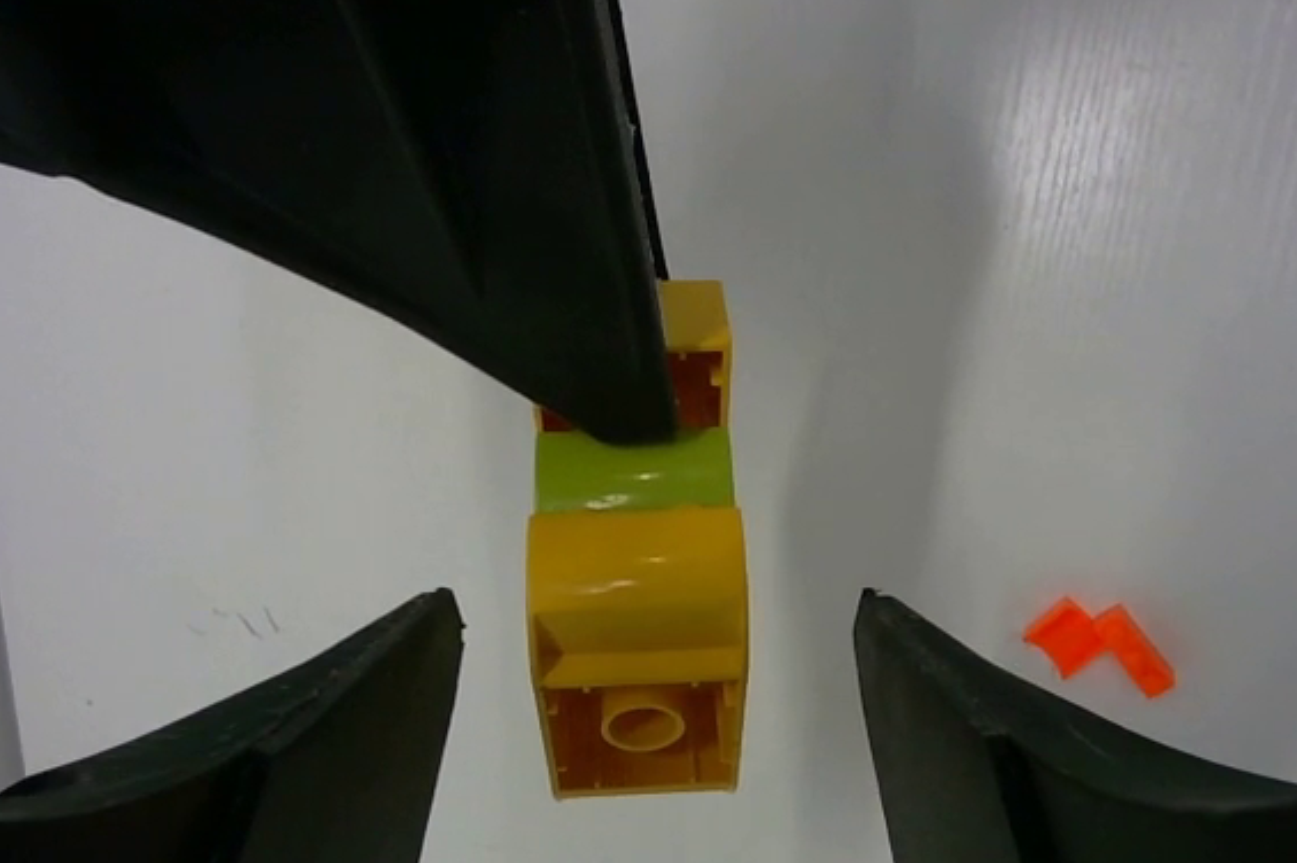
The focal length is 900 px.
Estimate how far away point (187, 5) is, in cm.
9.3
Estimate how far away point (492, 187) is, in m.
0.108
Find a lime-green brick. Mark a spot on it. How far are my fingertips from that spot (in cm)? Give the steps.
Where the fingertips would meet: at (654, 613), depth: about 14.9 cm
Lime-green brick: at (581, 476), depth: about 13.9 cm
Forward = object depth - fingertip depth = 13.9 - 14.9 = -1.0 cm
Right of the fingertips: about -1.1 cm
Down from the fingertips: about -2.2 cm
Total distance = sqrt(forward^2 + right^2 + down^2) = sqrt((-1.0)^2 + (-1.1)^2 + (-2.2)^2) = 2.7 cm
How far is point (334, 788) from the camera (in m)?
0.098
